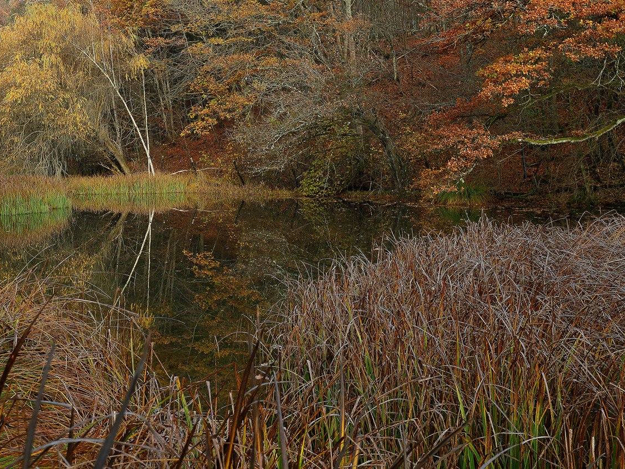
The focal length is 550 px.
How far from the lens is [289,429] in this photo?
87.1 inches

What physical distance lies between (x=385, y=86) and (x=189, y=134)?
441 inches

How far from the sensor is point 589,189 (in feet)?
38.9

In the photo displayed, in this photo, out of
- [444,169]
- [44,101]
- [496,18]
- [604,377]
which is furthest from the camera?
[44,101]

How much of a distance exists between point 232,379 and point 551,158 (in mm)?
12431

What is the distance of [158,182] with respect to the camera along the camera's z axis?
1802cm

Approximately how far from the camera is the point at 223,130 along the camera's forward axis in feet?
76.8

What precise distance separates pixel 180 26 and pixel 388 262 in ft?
55.1

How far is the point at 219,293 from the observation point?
19.7ft

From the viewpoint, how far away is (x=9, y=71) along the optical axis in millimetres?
16041

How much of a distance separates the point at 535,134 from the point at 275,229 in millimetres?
7071

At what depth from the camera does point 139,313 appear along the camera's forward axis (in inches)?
201

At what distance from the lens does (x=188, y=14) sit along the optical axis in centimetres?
1855

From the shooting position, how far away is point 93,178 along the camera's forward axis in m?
18.0

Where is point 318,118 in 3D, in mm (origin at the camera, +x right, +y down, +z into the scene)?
(168, -3118, 14874)

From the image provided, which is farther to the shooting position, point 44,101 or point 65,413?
point 44,101

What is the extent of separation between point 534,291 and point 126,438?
210 centimetres

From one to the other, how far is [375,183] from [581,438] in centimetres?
1496

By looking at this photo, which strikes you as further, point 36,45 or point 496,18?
point 36,45

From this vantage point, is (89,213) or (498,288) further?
(89,213)

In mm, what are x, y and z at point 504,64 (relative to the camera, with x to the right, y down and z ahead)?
(3308, -2920, 9447)

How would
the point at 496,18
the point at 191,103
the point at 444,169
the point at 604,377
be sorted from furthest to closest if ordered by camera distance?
the point at 191,103
the point at 444,169
the point at 496,18
the point at 604,377

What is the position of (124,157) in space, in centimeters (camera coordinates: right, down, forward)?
(-675, -276, 1996)
